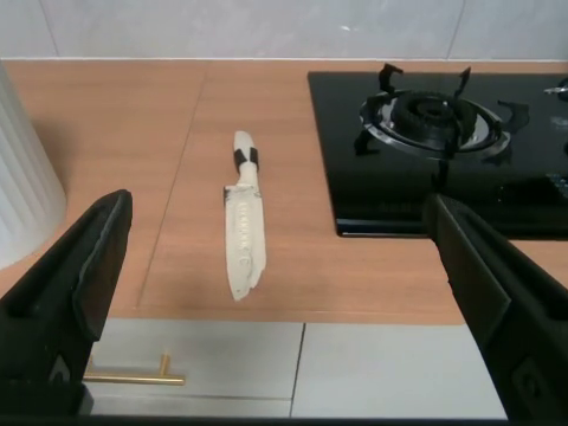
Tell me: point [72, 184] or point [283, 129], which is nearer the camera?
(A) point [283, 129] (B) point [72, 184]

B

Is point [58, 202] at a shallower depth than point [211, 47]?
(A) No (B) Yes

B

please estimate depth for point [25, 249]
(A) 684 mm (B) 378 mm

B

Could you estimate how much farther point [189, 85] is from the camera than point [236, 336]?
(A) 254 mm (B) 448 mm

A

Straight-line distance, point [189, 85] to point [72, 184]?
(A) 280 mm (B) 135 mm

A

